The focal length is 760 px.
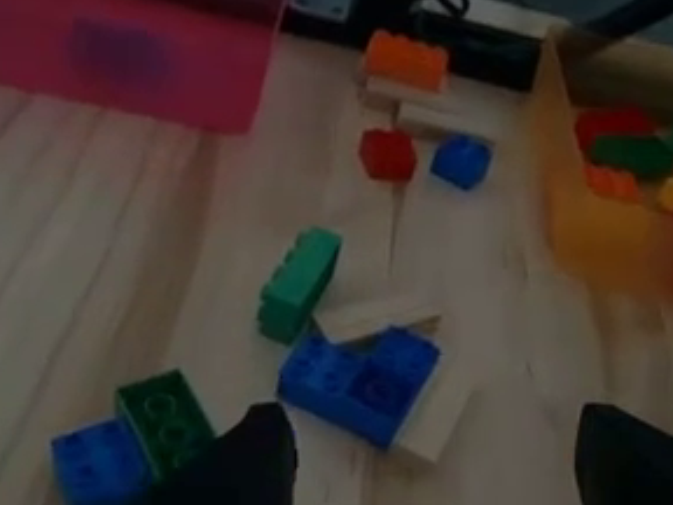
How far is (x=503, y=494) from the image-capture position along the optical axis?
1.187 ft

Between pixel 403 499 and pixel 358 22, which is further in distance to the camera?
pixel 358 22

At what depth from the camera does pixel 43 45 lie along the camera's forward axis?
1.668 feet

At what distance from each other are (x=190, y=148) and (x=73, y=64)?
92 mm

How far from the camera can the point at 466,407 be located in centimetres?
39.9

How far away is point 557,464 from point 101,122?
36.5 centimetres

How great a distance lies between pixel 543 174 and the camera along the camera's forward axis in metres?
0.566

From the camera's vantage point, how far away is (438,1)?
0.701 metres

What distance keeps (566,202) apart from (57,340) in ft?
1.057

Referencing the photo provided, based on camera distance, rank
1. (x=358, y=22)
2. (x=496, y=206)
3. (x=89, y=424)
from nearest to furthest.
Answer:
(x=89, y=424), (x=496, y=206), (x=358, y=22)

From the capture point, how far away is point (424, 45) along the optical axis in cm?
63.0

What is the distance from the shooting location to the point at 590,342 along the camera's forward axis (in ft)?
1.497

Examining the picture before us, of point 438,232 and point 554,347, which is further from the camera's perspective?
point 438,232

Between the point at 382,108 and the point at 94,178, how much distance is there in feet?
0.774

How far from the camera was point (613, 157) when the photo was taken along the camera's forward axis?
0.596m

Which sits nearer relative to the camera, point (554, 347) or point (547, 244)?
point (554, 347)

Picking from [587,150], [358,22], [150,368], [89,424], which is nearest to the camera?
[89,424]

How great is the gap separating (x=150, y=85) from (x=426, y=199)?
20.1 centimetres

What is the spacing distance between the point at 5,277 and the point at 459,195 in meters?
0.301

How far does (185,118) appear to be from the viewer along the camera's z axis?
21.16 inches

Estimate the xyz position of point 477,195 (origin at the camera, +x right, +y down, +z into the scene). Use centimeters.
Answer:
(10.3, -4.1, 55.0)

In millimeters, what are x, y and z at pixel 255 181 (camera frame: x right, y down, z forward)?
(-52, -46, 510)

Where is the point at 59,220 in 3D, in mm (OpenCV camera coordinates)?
(-158, -17, 446)
